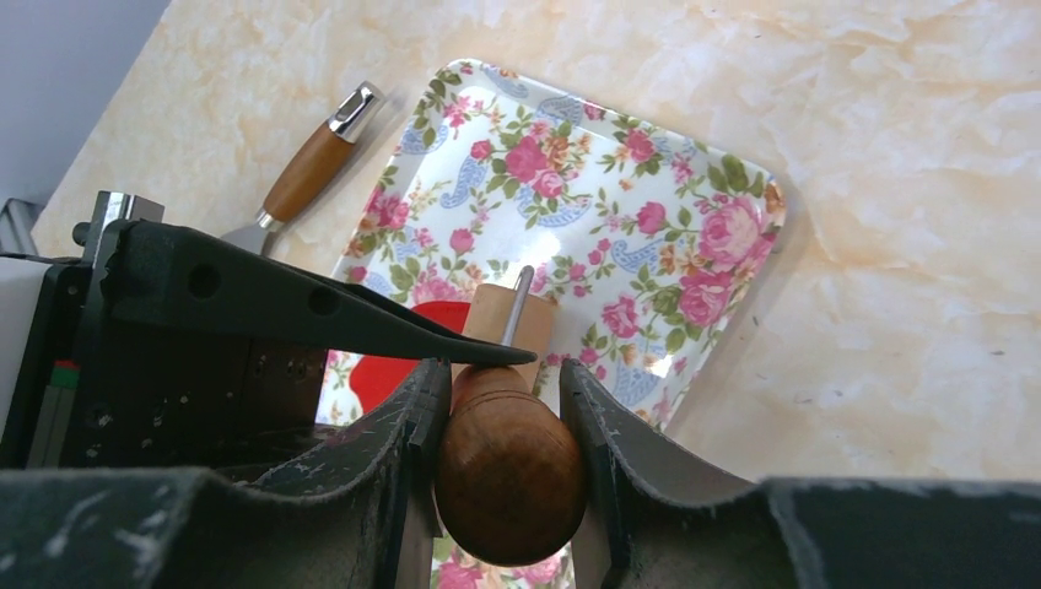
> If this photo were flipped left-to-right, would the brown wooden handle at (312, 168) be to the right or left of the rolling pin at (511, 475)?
right
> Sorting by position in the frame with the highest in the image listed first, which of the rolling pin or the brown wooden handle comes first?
the brown wooden handle
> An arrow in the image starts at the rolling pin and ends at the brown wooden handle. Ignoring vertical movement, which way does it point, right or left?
left
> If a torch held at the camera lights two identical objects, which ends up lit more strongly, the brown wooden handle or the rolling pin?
the rolling pin
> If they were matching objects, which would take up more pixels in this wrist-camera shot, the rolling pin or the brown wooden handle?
the rolling pin
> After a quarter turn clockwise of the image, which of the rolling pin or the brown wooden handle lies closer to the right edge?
the brown wooden handle
